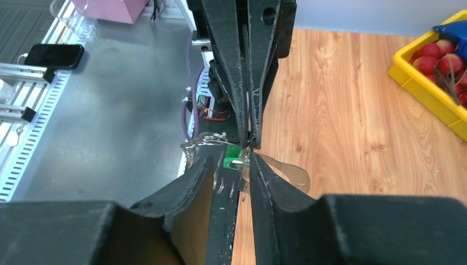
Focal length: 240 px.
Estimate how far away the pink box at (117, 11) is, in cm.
64.3
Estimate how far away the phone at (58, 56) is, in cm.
65.8
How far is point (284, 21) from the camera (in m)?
0.16
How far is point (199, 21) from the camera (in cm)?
17.3
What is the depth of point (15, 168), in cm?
51.2
